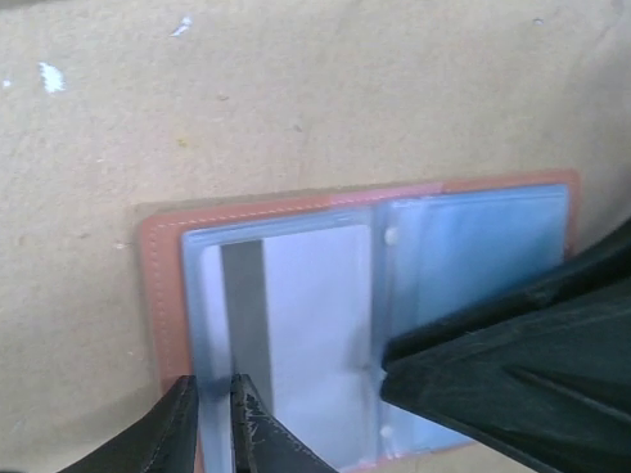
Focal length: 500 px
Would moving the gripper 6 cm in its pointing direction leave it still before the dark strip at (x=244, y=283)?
no
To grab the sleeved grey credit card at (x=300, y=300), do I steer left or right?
right
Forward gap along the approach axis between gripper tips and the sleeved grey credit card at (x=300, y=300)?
about 2.7 cm
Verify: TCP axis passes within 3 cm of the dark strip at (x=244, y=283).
yes
